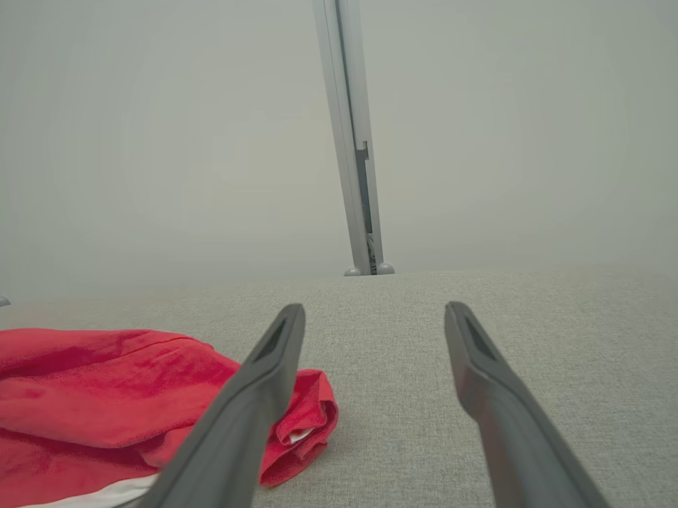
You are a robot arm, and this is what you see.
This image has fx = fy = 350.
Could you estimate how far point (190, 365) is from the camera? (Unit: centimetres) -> About 26.2 cm.
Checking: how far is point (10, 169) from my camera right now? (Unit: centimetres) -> About 80.5 cm.
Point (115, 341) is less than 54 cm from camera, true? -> Yes.
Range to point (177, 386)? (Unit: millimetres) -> About 257 mm.
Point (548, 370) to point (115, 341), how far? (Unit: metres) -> About 0.341 m.
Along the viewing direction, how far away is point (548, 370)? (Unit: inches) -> About 10.2 in.
